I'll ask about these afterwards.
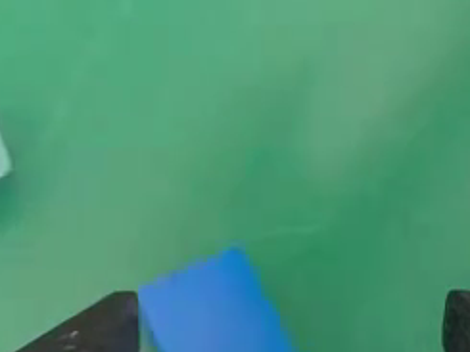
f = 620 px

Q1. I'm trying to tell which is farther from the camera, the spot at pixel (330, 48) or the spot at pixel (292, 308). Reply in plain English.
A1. Measured from the camera, the farther of the spot at pixel (330, 48) and the spot at pixel (292, 308) is the spot at pixel (330, 48).

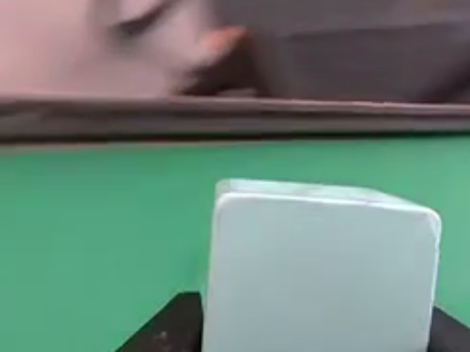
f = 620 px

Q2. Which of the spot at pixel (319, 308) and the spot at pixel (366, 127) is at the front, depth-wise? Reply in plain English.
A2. Of the spot at pixel (319, 308) and the spot at pixel (366, 127), the shallower in depth is the spot at pixel (319, 308).

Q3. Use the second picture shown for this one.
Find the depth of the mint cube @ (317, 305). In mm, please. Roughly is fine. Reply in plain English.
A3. From where the picture was taken, the mint cube @ (317, 305) is about 79 mm away.

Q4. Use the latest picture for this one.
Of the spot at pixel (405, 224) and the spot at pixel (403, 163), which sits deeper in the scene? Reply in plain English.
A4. Comparing the spot at pixel (403, 163) and the spot at pixel (405, 224), the more distant object is the spot at pixel (403, 163).

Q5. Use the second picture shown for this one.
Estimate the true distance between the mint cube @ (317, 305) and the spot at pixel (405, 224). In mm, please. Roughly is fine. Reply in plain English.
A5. The estimated distance from the spot at pixel (405, 224) to the mint cube @ (317, 305) is 15 mm.

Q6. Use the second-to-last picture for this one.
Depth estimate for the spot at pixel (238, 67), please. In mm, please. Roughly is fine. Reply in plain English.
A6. The depth of the spot at pixel (238, 67) is 192 mm.

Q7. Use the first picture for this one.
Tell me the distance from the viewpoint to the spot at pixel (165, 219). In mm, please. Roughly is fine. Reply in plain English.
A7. The picture puts the spot at pixel (165, 219) at a depth of 168 mm.

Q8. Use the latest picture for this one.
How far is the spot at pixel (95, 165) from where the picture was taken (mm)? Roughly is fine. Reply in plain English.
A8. The picture puts the spot at pixel (95, 165) at a depth of 328 mm.

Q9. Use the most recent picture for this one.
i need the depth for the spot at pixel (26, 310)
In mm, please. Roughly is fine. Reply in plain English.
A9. Seen from the camera, the spot at pixel (26, 310) lies at a depth of 283 mm.

